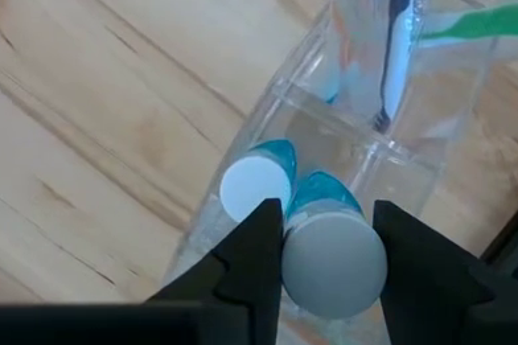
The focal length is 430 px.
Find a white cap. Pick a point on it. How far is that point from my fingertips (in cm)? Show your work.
Where the fingertips would meet: at (328, 218), depth ≈ 10.9 cm
White cap: at (334, 254), depth ≈ 8.6 cm
Forward = object depth - fingertip depth = 8.6 - 10.9 = -2.3 cm
Right of the fingertips ≈ -0.1 cm
Down from the fingertips ≈ 0.3 cm
Straight-line distance = √(forward² + right² + down²) = √((-2.3)² + (-0.1)² + 0.3²) = 2.3 cm
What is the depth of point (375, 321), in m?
0.236
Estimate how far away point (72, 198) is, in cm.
23.1
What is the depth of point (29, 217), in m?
0.232
